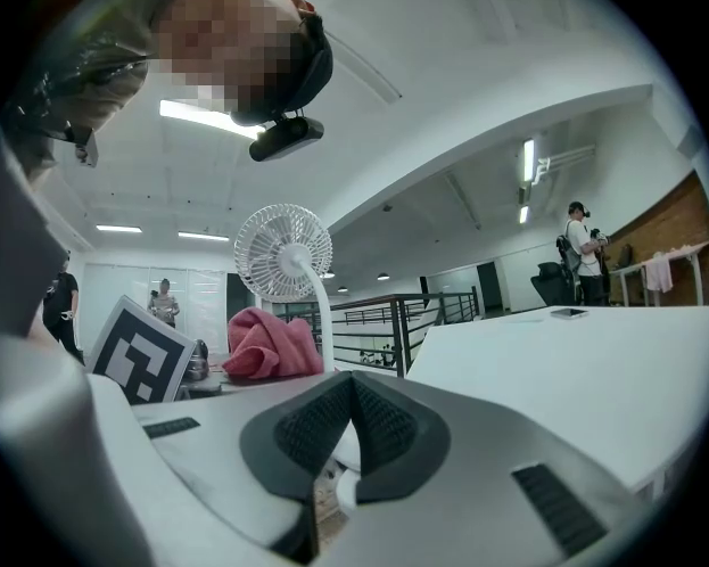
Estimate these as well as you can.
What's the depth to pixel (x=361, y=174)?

6.5 feet

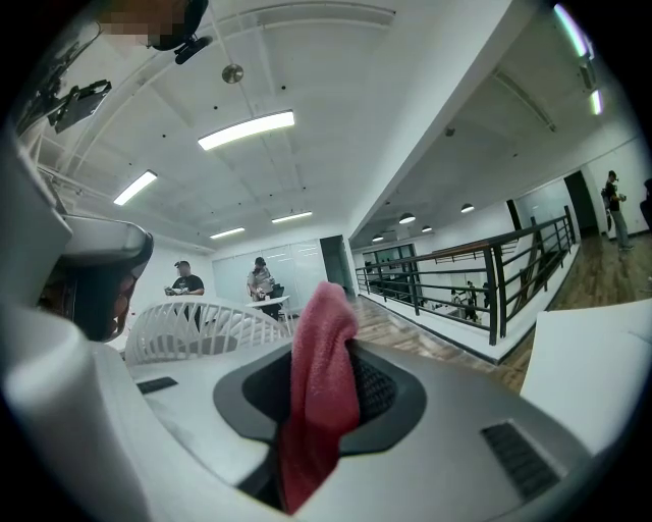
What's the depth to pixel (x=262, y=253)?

17.7 feet

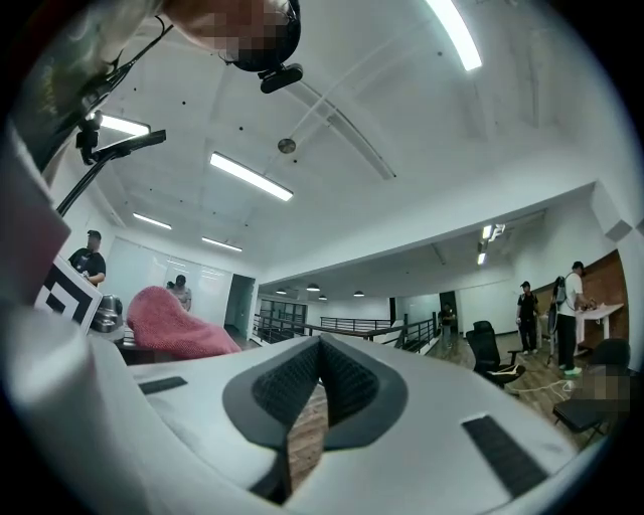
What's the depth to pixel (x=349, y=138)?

5.8 feet

